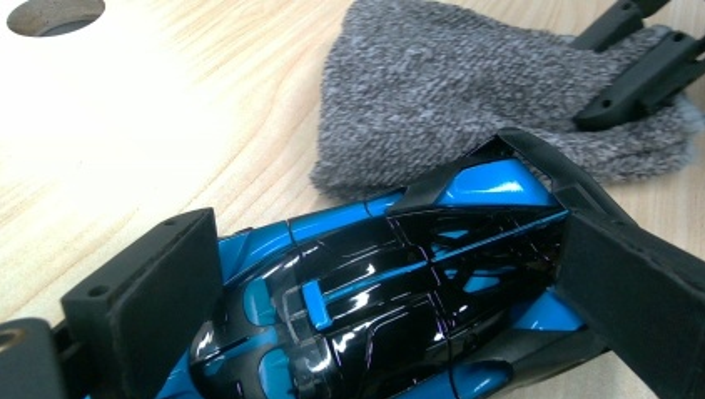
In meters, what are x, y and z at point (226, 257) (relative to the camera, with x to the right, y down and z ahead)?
(-0.035, 0.016, 0.099)

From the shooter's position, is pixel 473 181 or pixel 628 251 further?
pixel 473 181

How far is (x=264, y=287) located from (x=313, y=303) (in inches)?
0.71

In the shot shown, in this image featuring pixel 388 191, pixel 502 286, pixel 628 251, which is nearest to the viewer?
pixel 628 251

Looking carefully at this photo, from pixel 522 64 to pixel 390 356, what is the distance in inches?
4.18

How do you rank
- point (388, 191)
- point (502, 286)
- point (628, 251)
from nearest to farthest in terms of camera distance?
point (628, 251), point (502, 286), point (388, 191)

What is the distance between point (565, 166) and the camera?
0.364 ft

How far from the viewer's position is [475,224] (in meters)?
0.101

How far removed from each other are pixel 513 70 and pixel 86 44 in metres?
0.209

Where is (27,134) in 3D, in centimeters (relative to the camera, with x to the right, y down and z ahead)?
(-13.8, -2.8, 15.3)

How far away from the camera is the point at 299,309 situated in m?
0.084

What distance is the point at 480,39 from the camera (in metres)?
0.132

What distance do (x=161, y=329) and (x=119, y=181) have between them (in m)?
0.101

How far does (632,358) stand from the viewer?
6.7 cm

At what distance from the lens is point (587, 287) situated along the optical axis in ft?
0.249

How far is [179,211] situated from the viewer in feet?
0.443

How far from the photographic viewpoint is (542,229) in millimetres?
102

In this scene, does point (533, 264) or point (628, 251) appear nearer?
point (628, 251)

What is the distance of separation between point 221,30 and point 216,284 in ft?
0.552

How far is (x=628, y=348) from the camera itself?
6.7 cm

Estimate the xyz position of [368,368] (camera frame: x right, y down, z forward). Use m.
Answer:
(0.003, 0.037, 0.079)

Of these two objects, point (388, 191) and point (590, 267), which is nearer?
point (590, 267)

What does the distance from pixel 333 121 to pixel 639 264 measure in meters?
0.097
